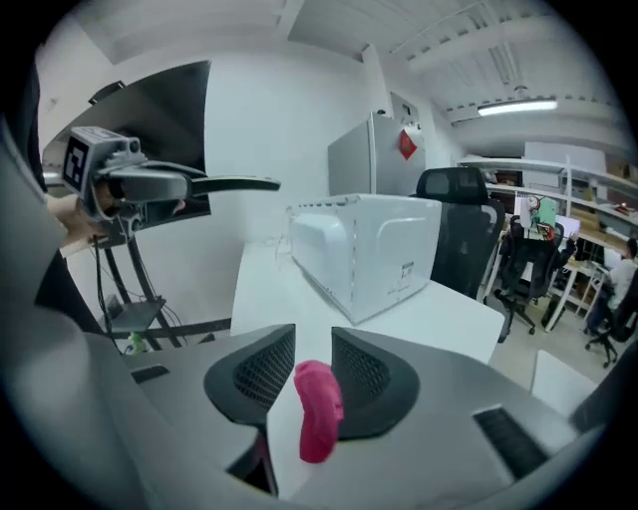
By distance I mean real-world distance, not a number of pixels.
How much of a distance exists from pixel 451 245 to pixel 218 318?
5.699 feet

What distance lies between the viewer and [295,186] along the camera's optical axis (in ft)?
3.567

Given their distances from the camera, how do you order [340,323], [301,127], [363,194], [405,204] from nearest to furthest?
[363,194] < [405,204] < [340,323] < [301,127]

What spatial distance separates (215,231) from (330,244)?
1.036 meters

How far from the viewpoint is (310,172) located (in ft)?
3.592

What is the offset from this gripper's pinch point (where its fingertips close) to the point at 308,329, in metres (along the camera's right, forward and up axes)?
(-0.010, 0.191, -0.106)

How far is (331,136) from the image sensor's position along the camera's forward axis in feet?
3.485

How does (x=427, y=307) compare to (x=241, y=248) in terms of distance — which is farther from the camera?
(x=241, y=248)

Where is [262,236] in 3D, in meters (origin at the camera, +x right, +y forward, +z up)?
(-0.408, 1.106, 0.130)

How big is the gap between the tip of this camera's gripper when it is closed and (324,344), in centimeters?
19.3

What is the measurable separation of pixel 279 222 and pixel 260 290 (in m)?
0.764

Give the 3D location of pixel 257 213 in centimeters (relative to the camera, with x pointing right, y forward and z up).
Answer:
(-43.1, 104.6, 29.3)

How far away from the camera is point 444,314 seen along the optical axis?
28.0 centimetres

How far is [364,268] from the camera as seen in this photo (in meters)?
0.255

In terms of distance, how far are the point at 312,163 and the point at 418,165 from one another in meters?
0.761

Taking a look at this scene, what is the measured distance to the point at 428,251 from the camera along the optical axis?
33.4 cm

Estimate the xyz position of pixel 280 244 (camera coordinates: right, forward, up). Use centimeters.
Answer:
(-23.6, 97.5, 6.0)

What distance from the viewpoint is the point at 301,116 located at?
93.2 centimetres

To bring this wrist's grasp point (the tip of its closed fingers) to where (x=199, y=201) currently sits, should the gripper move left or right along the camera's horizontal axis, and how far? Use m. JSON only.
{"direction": "left", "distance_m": 0.429}

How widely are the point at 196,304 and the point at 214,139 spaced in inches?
50.49

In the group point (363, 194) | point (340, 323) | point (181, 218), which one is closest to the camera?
point (363, 194)

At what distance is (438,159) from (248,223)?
106.01 inches

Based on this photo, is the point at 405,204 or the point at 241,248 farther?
the point at 241,248

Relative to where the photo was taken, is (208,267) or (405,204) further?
(208,267)

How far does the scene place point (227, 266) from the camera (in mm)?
1067

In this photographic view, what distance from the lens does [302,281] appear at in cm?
49.9

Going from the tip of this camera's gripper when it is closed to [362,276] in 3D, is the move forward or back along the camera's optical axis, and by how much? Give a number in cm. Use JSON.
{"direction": "forward", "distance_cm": 15.3}
